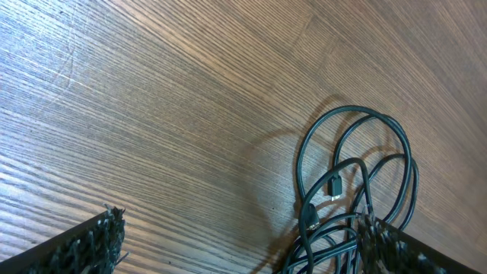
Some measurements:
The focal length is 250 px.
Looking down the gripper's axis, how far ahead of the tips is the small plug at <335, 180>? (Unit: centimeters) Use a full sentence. Moving straight along its axis, the tool tip reaches the level of the small plug at <335, 180> after 15 cm.
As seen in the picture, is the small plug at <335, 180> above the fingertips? Yes.
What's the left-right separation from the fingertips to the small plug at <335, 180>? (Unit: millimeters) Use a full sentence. To line the gripper up with the small plug at <335, 180>, it needs to move 102 mm right.
